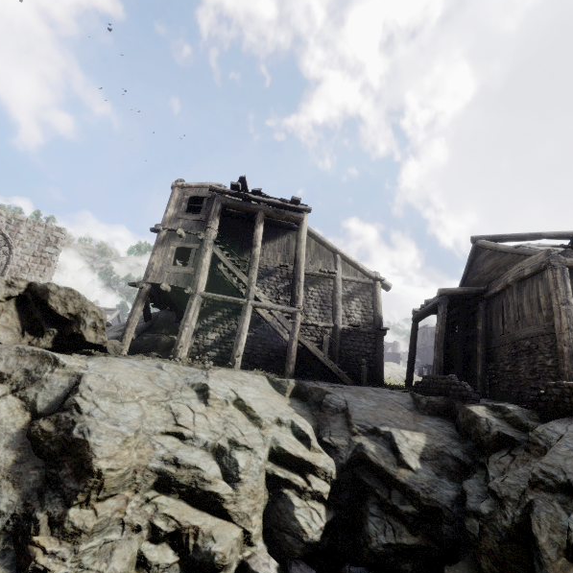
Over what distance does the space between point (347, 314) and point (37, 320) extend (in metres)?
13.3

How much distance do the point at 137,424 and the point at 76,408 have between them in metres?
1.31

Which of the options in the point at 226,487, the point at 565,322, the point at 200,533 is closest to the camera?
the point at 200,533

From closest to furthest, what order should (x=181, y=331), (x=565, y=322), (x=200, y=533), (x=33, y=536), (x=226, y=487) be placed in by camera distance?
(x=33, y=536) → (x=200, y=533) → (x=226, y=487) → (x=565, y=322) → (x=181, y=331)

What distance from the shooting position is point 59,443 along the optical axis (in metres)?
6.43

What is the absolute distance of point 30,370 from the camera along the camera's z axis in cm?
756

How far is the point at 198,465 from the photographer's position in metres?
7.24

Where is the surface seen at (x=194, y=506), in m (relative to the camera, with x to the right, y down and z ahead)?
(-2.08, 4.96, 7.12)

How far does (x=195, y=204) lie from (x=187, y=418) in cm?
1250

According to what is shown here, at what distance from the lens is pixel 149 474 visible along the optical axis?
22.7ft

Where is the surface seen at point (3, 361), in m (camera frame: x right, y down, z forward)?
(-6.88, 1.81, 7.67)

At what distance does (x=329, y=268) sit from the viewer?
58.4 feet

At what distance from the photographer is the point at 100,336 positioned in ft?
30.7

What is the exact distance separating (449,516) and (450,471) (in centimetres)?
133

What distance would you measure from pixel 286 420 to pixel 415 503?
385 centimetres

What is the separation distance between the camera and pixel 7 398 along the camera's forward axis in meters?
7.09

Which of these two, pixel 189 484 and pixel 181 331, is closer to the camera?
pixel 189 484

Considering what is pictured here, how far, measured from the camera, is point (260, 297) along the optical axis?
14310mm

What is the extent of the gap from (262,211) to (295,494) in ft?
39.2

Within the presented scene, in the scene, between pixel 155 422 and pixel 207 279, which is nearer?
pixel 155 422

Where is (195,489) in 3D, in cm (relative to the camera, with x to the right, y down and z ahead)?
(-205, 457, 708)

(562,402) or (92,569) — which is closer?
(92,569)

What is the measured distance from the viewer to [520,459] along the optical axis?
703 centimetres
